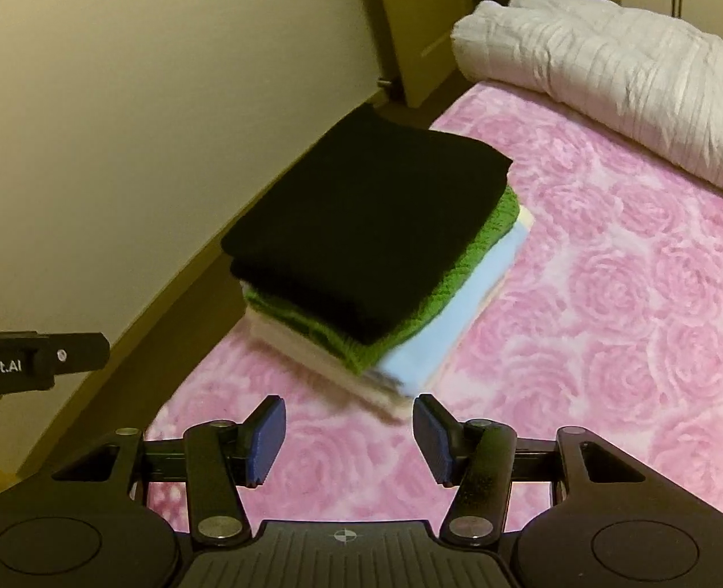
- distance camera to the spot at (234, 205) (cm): 140
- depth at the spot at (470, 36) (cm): 74
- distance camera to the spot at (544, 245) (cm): 54
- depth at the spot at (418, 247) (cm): 37
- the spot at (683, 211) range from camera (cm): 51
